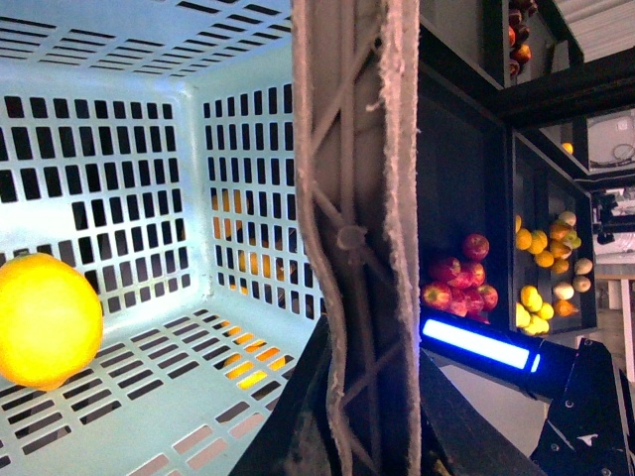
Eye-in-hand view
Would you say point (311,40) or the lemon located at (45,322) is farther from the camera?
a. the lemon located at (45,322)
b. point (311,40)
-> a
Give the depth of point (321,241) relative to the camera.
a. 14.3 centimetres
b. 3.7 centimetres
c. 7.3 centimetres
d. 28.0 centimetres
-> c
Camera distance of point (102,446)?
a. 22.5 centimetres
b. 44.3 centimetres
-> a
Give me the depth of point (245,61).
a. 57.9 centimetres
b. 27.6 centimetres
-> b
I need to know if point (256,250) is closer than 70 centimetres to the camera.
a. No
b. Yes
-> b
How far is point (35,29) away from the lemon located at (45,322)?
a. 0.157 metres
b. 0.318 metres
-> a
